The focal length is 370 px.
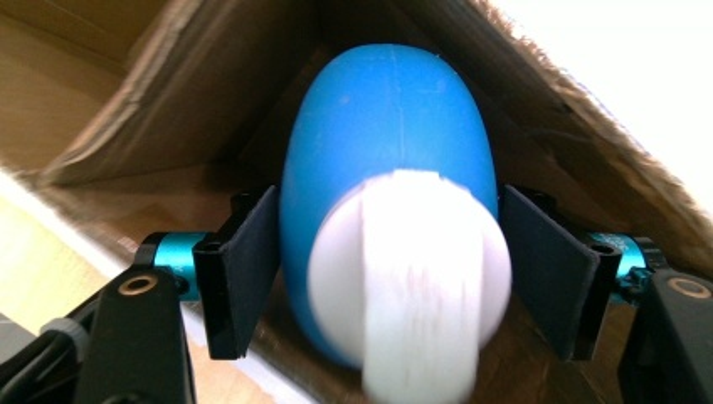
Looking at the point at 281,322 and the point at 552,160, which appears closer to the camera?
the point at 281,322

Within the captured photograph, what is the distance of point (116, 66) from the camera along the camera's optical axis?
0.733ft

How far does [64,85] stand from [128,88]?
90 millimetres

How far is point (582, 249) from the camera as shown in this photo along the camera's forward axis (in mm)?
69

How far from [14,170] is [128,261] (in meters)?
0.03

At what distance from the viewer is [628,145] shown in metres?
0.08

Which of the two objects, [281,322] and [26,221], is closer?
[281,322]

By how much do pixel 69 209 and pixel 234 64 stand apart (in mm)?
72

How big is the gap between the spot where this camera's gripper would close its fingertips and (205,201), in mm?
75

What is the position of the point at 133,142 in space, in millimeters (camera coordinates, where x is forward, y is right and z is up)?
(100, -61, 16)

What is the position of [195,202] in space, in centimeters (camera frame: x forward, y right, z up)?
(13.4, -5.9, 0.0)

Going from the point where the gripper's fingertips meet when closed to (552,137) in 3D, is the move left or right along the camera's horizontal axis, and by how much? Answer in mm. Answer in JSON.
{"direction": "right", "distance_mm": 47}

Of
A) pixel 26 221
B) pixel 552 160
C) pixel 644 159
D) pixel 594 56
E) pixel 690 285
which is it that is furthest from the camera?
pixel 26 221

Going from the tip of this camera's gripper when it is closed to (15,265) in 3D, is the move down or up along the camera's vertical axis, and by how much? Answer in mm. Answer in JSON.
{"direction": "down", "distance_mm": 41}

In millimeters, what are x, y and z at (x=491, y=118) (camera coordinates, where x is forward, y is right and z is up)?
(126, 47, 29)

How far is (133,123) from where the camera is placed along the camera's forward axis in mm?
90

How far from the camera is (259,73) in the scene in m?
0.16

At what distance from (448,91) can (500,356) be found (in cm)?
12.2

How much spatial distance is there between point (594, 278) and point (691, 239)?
0.05 metres

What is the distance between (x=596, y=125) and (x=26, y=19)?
22.7cm

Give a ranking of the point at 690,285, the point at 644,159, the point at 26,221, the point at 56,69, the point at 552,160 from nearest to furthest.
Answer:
the point at 690,285 < the point at 644,159 < the point at 552,160 < the point at 56,69 < the point at 26,221

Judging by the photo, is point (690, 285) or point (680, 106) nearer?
point (690, 285)

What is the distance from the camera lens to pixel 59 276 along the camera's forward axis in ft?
0.91

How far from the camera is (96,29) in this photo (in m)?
0.20

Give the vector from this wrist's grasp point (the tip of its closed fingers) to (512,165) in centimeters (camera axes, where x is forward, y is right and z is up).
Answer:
(3.1, 5.2, 2.2)

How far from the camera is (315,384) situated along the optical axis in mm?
94

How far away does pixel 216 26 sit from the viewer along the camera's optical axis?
0.10 meters
